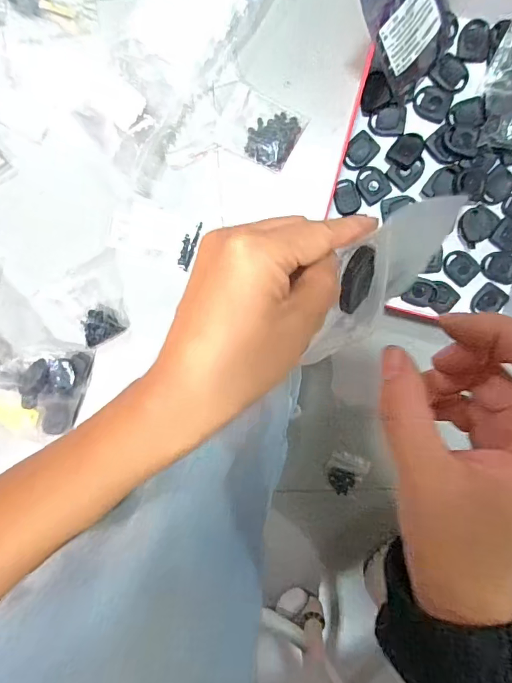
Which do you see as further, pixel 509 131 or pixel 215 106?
pixel 215 106

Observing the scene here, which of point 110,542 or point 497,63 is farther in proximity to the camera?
point 497,63

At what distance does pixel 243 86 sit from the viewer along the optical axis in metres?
0.483

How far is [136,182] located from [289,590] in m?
0.549

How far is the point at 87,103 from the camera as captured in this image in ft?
1.603

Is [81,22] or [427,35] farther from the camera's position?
[81,22]

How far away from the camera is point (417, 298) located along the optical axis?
1.616ft

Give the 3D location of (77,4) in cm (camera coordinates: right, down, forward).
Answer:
(-20.1, -38.1, 48.8)

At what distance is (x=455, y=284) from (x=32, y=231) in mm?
505

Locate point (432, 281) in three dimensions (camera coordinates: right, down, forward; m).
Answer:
(0.200, -0.068, 0.490)

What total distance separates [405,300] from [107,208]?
0.365 meters

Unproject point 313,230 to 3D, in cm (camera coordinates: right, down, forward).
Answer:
(2.4, -4.7, 18.3)

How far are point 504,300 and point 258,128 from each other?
0.338 m

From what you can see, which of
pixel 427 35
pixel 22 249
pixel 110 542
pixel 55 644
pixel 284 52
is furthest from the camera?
pixel 22 249

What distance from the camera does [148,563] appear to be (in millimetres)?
166

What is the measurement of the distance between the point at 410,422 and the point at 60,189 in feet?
1.658

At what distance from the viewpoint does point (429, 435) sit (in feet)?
0.516

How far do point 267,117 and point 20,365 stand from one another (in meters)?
0.422

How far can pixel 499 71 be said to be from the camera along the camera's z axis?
0.448 metres

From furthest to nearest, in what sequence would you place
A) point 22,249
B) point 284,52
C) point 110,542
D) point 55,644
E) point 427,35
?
point 22,249 → point 284,52 → point 427,35 → point 110,542 → point 55,644

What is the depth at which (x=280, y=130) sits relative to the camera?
48.4 cm

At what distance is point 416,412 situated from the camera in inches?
6.31

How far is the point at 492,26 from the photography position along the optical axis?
0.448 meters
